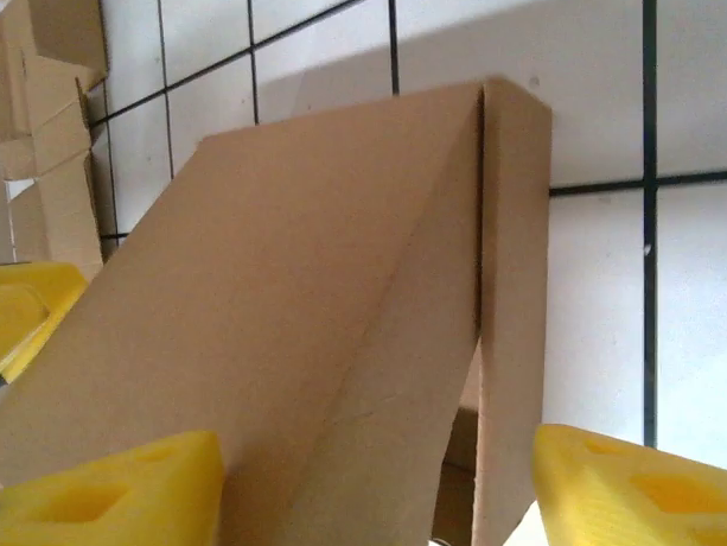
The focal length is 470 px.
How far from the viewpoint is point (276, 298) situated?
118 mm

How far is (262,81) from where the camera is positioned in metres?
0.270

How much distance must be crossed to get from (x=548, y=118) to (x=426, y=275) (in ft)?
0.299

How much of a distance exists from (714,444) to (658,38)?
131 millimetres

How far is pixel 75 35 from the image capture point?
1.204 ft

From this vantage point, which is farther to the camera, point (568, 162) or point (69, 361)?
point (568, 162)

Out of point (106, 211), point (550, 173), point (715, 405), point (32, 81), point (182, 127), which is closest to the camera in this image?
point (715, 405)

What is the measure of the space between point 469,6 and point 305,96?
0.316ft

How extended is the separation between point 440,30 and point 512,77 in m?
0.041

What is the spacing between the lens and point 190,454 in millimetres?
78

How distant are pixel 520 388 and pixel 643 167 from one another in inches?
3.34

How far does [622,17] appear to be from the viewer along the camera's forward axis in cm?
15.5

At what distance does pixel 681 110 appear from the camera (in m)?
0.147

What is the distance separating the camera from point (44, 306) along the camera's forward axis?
0.584 ft

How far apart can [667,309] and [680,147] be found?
52mm

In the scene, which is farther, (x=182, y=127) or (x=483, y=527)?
(x=182, y=127)

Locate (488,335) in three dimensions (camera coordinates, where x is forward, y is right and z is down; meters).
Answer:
(0.143, 0.038, 0.019)

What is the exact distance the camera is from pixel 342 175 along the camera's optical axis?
14.6 centimetres

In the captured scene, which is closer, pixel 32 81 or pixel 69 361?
pixel 69 361

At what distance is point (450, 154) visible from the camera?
125 mm

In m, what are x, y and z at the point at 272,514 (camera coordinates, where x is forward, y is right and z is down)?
(0.079, -0.016, 0.041)

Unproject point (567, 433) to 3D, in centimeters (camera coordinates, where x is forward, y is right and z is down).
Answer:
(8.3, 3.6, 2.9)

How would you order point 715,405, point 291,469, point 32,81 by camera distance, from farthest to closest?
1. point 32,81
2. point 715,405
3. point 291,469
